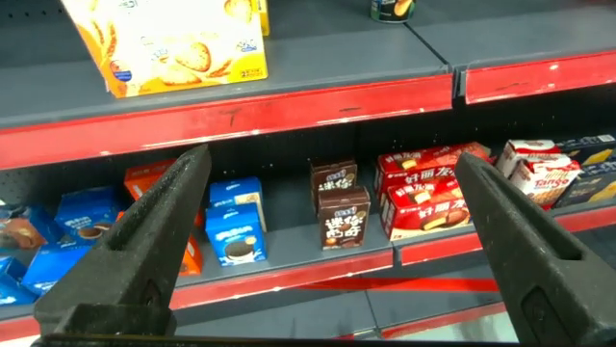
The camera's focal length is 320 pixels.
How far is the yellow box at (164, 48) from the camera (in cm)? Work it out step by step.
Physical span ≈ 16.8 cm
Edge pixels: (88, 48), (263, 48)
Span in the image = 263 − 88 = 175 px
Depth = focal length × physical span ÷ span in the image = 320 × 16.8 ÷ 175 = 30.7 cm
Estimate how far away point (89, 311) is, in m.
0.061
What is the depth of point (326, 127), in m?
0.769
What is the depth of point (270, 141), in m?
0.771
